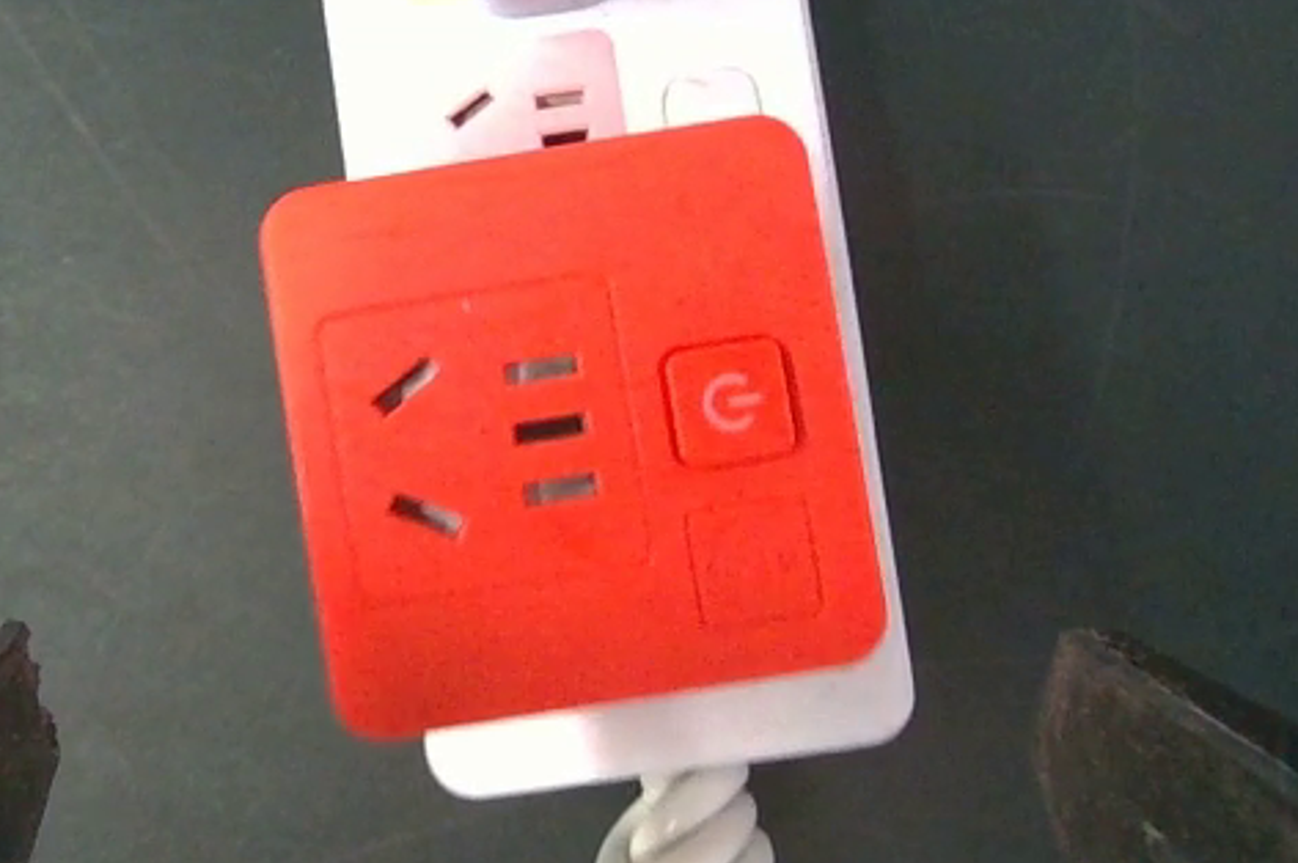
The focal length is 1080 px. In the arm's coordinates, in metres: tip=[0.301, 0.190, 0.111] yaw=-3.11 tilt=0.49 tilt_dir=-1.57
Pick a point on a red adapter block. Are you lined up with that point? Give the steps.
Red adapter block: pixel (567, 402)
Going straight down, the gripper lands at: (540, 649)
Gap right in the picture ≈ 0.003 m
Gap up in the picture ≈ 0.025 m
Picture right, in the arm's axes = (cos(yaw), sin(yaw)) = (cos(-3.11), sin(-3.11)) = (-1.000, -0.032)
Picture up, in the arm's axes = (-sin(yaw), cos(yaw)) = (0.032, -1.000)
Move = gap right × picture right + gap up × picture up = 0.003 × (-1.000, -0.032) + 0.025 × (0.032, -1.000) = (-0.002, -0.025) m
New position = tip + move = (0.301, 0.190) + (-0.002, -0.025) = (0.299, 0.165) m
Distance to move = √((-0.002)² + (-0.025)²) = 0.025 m
Lined up (within 0.02 m)? 0.025 ≥ 0.02, so no
